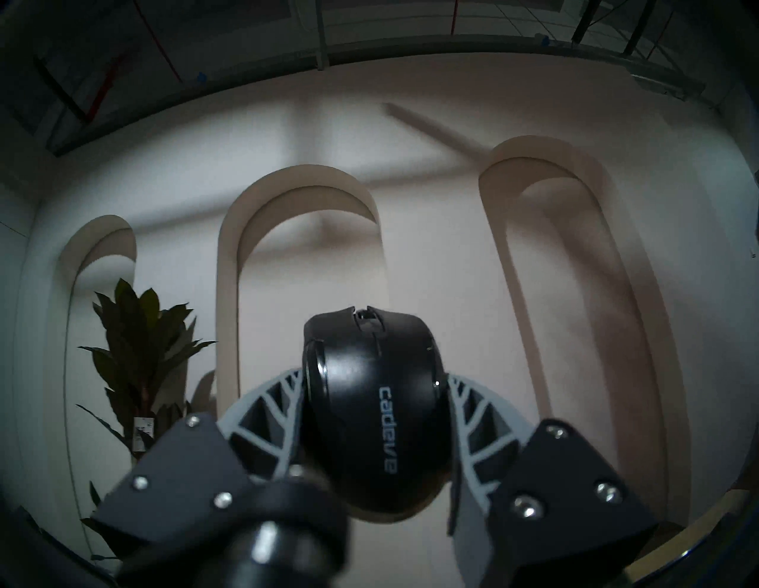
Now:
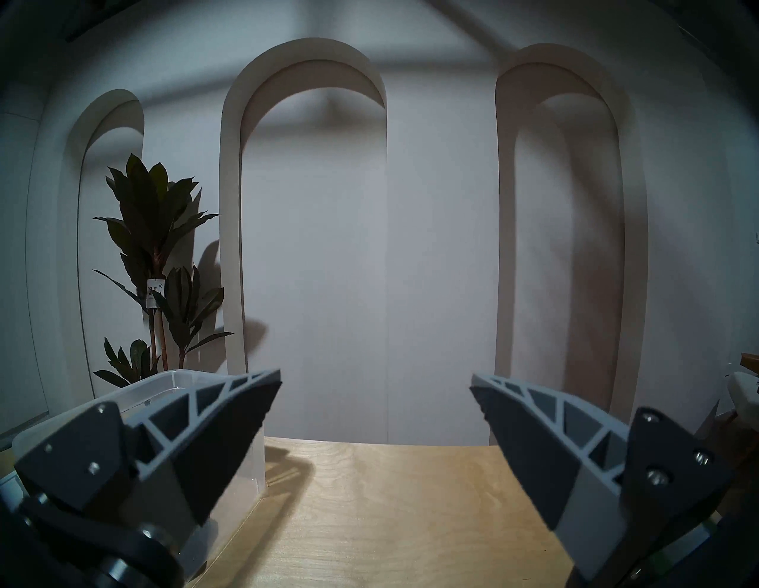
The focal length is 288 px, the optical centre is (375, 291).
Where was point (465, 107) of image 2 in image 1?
[454, 210]
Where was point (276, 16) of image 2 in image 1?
[265, 146]
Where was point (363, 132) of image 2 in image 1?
[358, 247]
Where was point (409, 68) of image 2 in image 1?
[395, 183]
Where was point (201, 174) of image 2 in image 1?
[196, 302]
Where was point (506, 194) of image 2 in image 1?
[510, 285]
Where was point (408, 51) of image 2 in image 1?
[391, 168]
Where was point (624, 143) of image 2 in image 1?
[609, 211]
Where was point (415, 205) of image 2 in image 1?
[424, 309]
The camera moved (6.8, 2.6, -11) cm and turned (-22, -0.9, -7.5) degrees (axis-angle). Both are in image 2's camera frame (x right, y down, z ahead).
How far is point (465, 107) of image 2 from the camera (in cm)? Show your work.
Match in image 1: (454, 210)
Lens distortion: too large to triangulate
Estimated depth ≈ 122.2 cm
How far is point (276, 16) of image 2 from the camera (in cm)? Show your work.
Match in image 1: (265, 146)
Lens distortion: too large to triangulate
Estimated depth ≈ 122.4 cm
